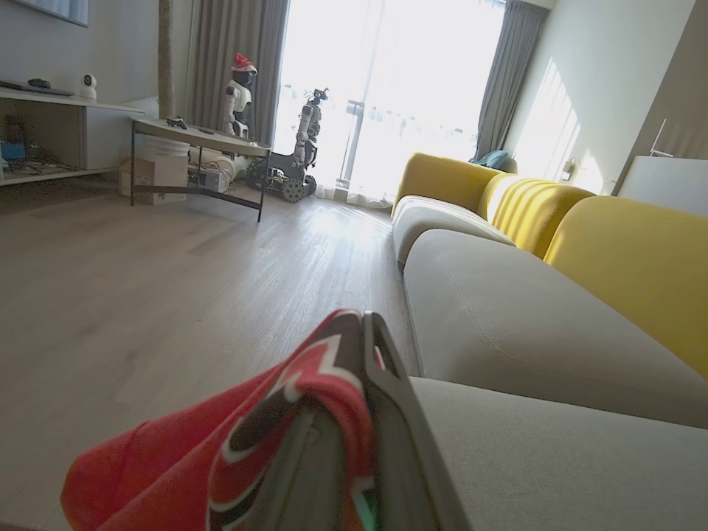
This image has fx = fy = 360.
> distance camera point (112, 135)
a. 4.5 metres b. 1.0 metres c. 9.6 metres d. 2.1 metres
d
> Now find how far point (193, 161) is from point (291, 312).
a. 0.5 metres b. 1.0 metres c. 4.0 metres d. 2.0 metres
d
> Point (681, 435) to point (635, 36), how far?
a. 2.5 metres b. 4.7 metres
a
